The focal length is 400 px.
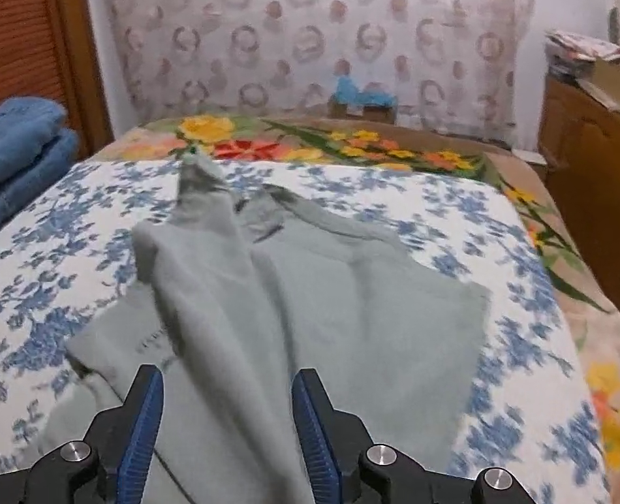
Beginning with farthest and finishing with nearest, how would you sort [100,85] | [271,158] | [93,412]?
[100,85]
[271,158]
[93,412]

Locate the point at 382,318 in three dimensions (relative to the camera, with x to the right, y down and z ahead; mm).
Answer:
(47, 42, 254)

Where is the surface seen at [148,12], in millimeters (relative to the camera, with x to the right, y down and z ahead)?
(-809, -1338, 1800)

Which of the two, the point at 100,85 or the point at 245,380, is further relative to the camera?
the point at 100,85

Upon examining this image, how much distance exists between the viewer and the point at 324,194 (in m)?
0.39

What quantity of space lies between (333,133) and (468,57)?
40.08 inches

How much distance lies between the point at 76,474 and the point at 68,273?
0.27m

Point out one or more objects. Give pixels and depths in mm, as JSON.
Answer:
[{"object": "grey-green pants", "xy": [290, 298], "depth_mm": 265}]

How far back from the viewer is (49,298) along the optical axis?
0.26 meters

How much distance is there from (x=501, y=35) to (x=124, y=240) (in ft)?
6.71

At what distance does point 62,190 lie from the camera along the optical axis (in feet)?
1.34

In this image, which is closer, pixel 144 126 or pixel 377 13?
pixel 144 126

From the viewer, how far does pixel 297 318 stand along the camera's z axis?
253mm

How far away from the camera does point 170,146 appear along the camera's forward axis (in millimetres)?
1229

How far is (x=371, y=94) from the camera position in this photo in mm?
1916

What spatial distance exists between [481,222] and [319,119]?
46.37 inches

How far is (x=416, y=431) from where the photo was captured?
0.19 m

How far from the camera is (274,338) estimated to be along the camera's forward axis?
0.23 metres
